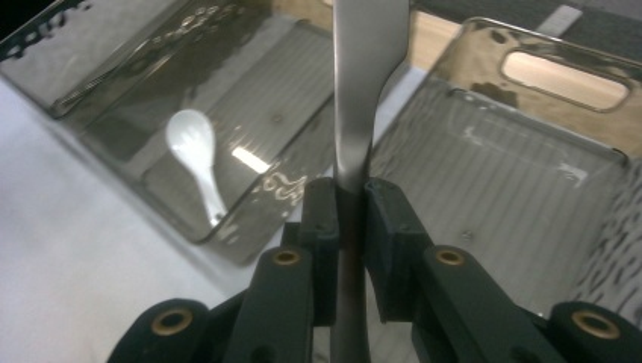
[INFO] Distance (the point at (483, 164), the knife at (362, 91)) (millimeters): 222
[INFO] range delta the point at (308, 176) minus the knife at (362, 91) (millimeters): 174
[INFO] the point at (261, 226) camera depth (millimeters): 245
[INFO] greater camera distance (the point at (582, 64), the point at (341, 96)): point at (582, 64)
[INFO] direct distance the point at (341, 96)–the point at (308, 176) (millimeters): 175
[INFO] depth separation the point at (483, 164) to the point at (18, 64) (millimeters): 71
[INFO] the point at (197, 194) z-depth (millimeters): 301
